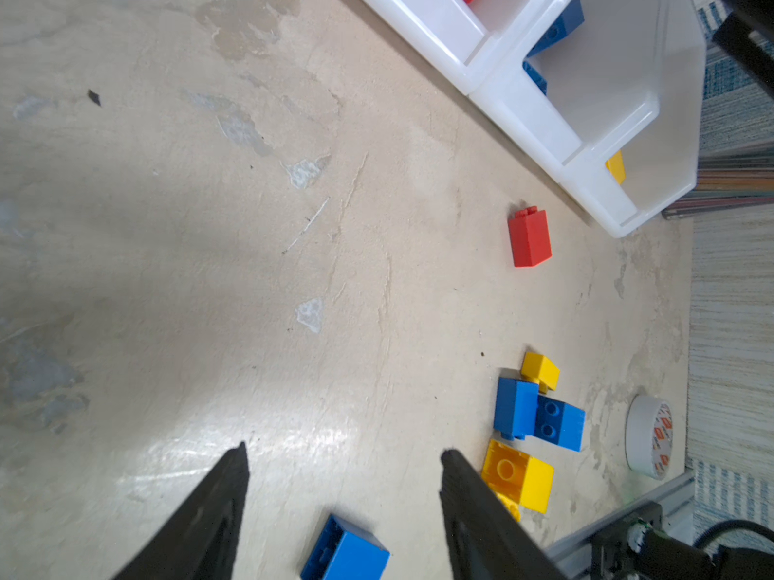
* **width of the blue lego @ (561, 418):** 0.042 metres
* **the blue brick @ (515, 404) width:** 0.034 metres
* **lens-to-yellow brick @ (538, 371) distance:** 0.271 metres
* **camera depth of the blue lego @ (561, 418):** 0.256 metres
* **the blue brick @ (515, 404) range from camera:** 0.251 metres
